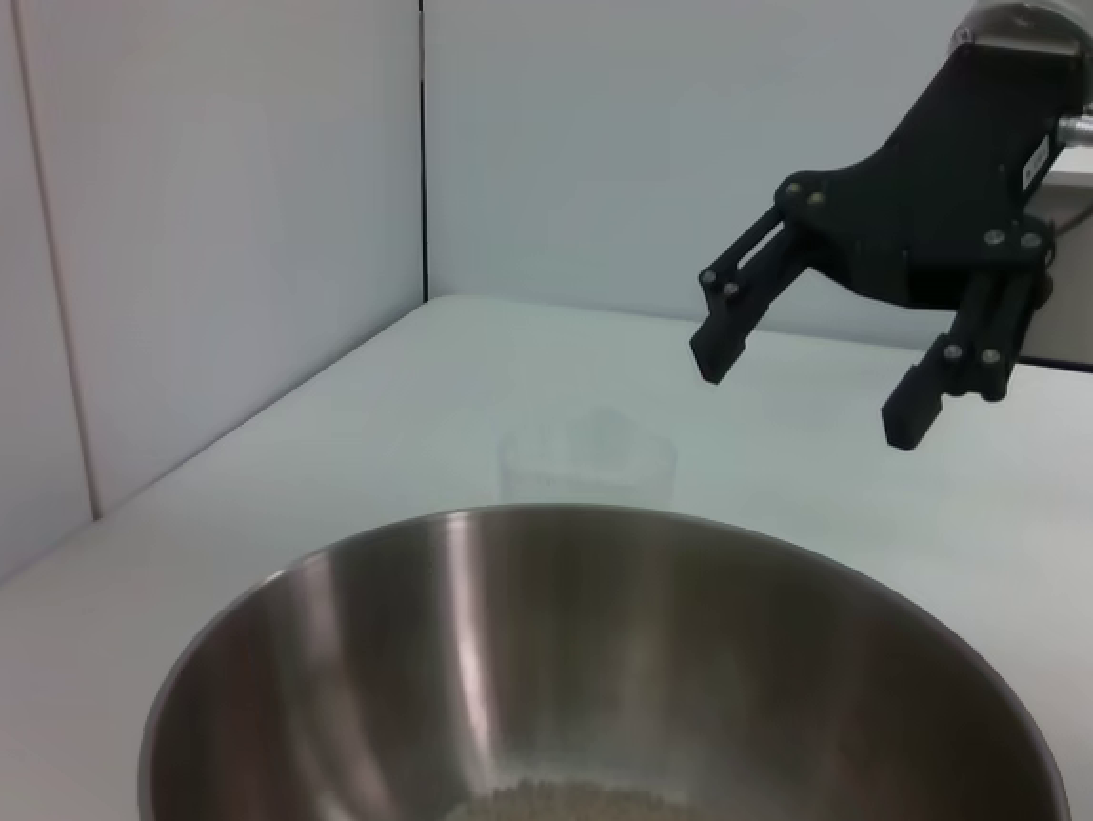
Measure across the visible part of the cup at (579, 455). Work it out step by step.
True size ≈ 9.6 cm
Endpoints: (497, 451), (676, 460)
Apparent size = √((676 - 497)² + (460 - 451)²) = 179 px
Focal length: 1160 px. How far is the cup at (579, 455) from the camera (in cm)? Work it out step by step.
Depth = focal length × true size / apparent size = 1160 × 9.6 / 179 = 62.2 cm
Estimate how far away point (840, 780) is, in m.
0.347
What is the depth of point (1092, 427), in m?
0.658
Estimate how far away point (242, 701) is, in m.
0.331
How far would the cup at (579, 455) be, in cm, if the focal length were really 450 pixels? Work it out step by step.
Depth = focal length × true size / apparent size = 450 × 9.6 / 179 = 24.1 cm
